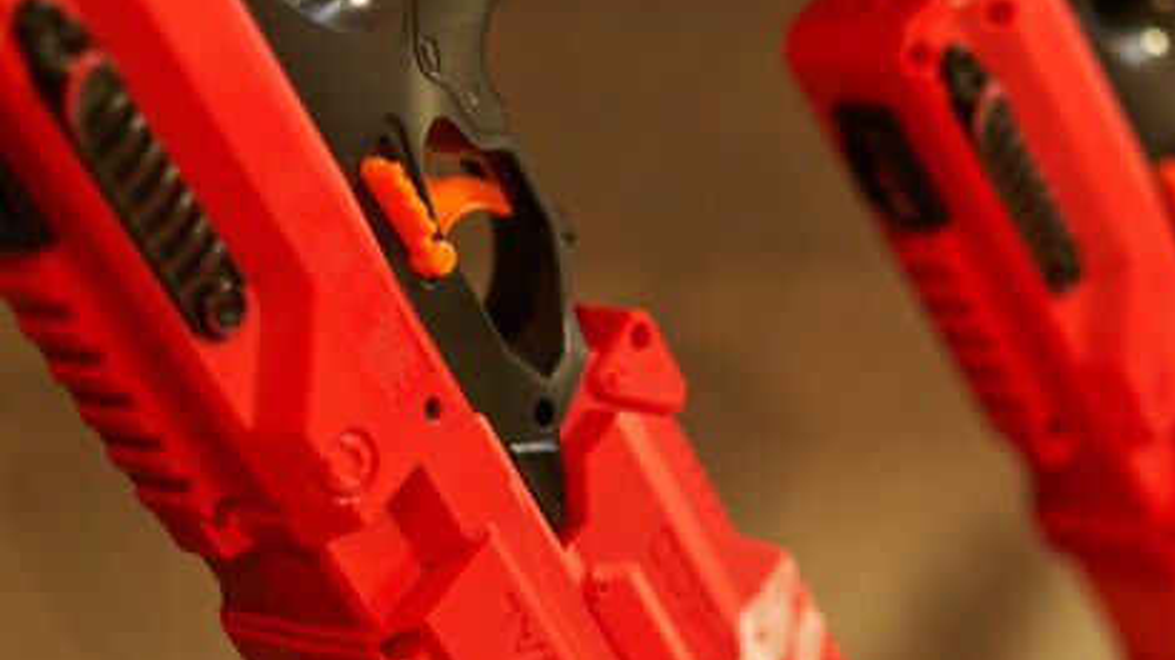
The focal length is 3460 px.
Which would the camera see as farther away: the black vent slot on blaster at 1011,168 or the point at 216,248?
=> The black vent slot on blaster at 1011,168.
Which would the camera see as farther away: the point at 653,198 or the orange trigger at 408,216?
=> The point at 653,198.
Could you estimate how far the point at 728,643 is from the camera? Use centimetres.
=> 88.9 centimetres.
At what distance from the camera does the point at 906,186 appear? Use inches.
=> 35.4 inches.
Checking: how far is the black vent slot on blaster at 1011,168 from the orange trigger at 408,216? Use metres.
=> 0.180 metres.
